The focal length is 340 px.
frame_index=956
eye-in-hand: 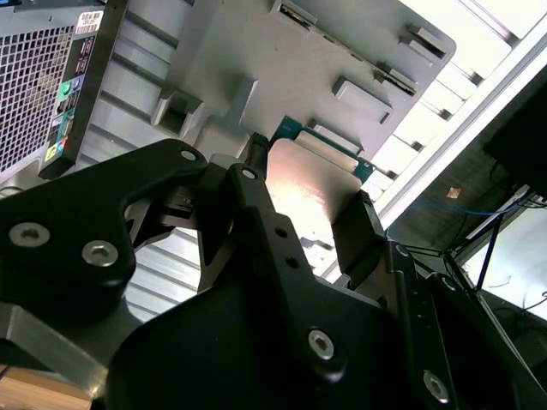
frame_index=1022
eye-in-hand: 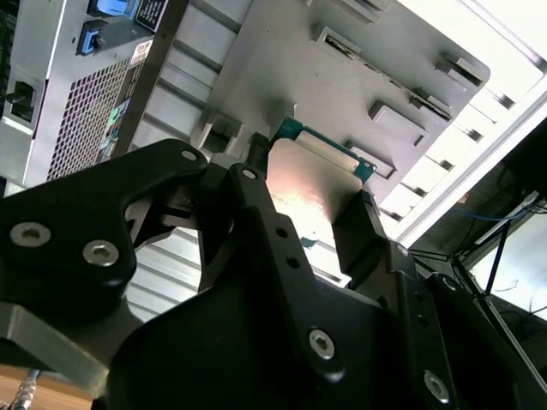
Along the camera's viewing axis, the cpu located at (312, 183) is 0.146 m out.
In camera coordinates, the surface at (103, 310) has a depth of 0.064 m.
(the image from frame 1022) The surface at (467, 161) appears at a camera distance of 0.360 m.
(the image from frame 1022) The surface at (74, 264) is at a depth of 0.062 m.
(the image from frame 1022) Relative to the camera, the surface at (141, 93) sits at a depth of 0.313 m.
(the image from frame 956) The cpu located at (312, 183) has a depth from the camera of 0.147 m.
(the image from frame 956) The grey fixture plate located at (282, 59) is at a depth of 0.304 m.
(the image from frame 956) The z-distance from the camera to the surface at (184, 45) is 0.300 m.
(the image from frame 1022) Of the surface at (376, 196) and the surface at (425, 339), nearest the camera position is the surface at (425, 339).
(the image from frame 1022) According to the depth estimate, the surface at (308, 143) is 0.144 m from the camera.
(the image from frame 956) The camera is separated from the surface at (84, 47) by 0.278 m.
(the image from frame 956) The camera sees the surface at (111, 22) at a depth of 0.281 m.
